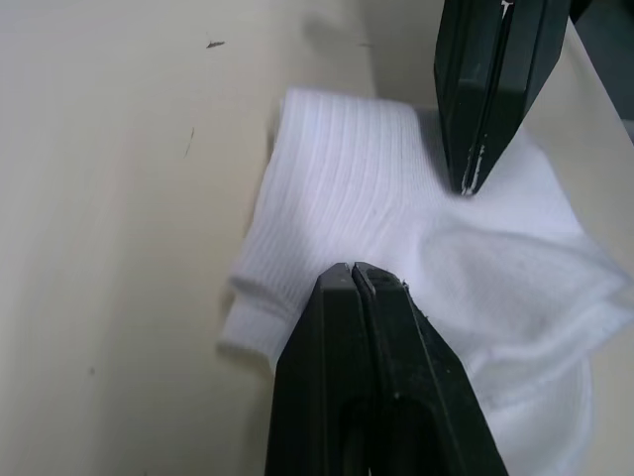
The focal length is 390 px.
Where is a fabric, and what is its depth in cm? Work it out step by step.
Pixel: (500, 267)
Edge pixels: (255, 208), (610, 335)
Size in pixels = √((610 − 255)² + (335 − 208)²) = 377 px
Actual size ≈ 9.3 cm
Distance = focal length × actual size ÷ size in pixels = 390 × 9.3 ÷ 377 = 9.6 cm
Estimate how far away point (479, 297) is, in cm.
9.7
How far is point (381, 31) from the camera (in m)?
0.175
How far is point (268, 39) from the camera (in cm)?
16.8
